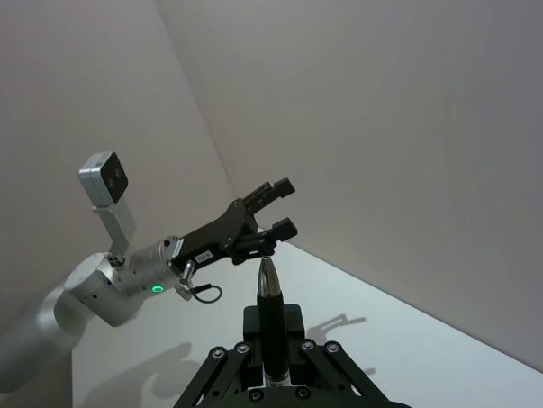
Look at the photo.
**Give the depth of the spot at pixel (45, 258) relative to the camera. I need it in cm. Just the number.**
79.1

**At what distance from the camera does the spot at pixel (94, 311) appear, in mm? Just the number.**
416

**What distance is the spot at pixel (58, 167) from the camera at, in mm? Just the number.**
767

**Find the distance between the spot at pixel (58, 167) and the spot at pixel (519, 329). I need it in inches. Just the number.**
33.7

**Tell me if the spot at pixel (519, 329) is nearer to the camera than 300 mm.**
nope

